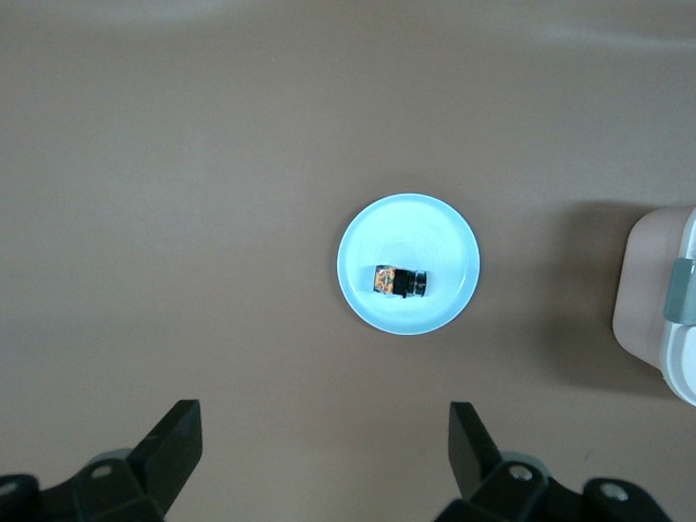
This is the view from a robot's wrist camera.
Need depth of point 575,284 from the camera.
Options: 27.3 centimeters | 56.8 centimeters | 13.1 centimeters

56.8 centimeters

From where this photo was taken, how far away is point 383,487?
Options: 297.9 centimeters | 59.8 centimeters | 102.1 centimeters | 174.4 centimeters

59.8 centimeters

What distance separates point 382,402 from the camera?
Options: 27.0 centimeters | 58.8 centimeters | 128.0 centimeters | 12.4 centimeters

58.8 centimeters

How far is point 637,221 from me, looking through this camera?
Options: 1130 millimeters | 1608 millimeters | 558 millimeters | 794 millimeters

558 millimeters

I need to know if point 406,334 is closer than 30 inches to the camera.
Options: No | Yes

Yes

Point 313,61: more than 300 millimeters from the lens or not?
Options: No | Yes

Yes

